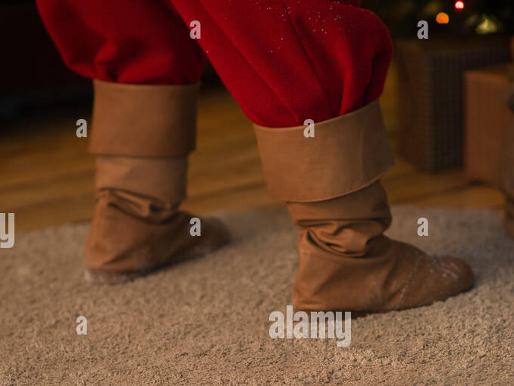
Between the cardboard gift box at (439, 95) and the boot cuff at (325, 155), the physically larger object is the cardboard gift box.
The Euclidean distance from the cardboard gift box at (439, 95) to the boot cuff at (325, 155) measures 95 centimeters.
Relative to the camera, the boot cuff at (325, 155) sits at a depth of 223 centimeters.
